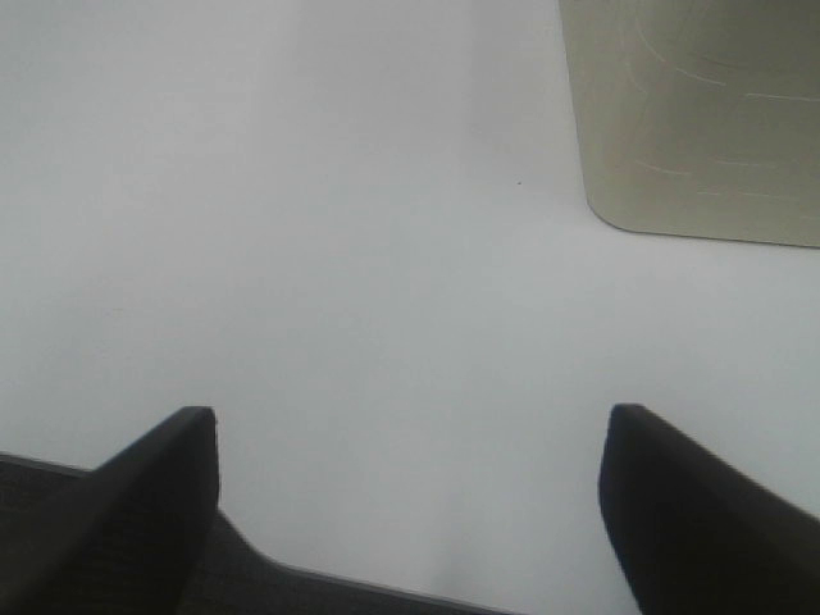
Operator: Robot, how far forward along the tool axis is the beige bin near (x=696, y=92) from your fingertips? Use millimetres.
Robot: Around 234 millimetres to go.
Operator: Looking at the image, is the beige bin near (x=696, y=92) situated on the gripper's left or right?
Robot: For the beige bin near (x=696, y=92), it's right.
